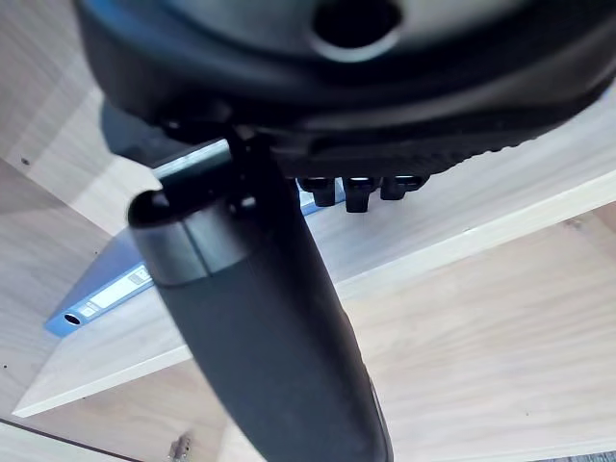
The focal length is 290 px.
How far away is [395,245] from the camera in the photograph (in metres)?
0.139

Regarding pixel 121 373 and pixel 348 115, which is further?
pixel 121 373

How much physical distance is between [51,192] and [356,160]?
0.664 metres

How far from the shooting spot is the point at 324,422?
6.4 cm

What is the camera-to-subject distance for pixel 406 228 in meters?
0.143

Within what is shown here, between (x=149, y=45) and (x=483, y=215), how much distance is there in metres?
0.126

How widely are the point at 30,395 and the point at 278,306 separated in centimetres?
45.2

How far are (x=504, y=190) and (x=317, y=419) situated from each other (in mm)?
118

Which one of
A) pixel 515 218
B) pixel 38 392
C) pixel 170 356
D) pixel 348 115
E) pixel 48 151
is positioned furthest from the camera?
pixel 48 151

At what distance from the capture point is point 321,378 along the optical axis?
0.198 feet

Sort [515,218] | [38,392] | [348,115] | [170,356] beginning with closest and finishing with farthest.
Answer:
[348,115]
[515,218]
[170,356]
[38,392]

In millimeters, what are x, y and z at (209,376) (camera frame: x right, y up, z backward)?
(-22, -29, -60)

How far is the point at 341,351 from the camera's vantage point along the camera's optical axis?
0.064 metres

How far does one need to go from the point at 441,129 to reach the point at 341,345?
0.158ft

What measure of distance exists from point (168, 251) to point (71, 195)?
25.02 inches

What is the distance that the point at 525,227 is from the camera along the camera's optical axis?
4.65 inches

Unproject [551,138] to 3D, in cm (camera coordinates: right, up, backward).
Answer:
(10.6, 4.5, -13.1)

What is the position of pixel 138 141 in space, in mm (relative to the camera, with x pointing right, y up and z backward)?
(-33, 17, -53)

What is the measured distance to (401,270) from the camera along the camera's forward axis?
0.136m

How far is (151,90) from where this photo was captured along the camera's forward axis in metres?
0.046

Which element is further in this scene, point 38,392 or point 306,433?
point 38,392

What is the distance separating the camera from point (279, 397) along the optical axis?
0.060m
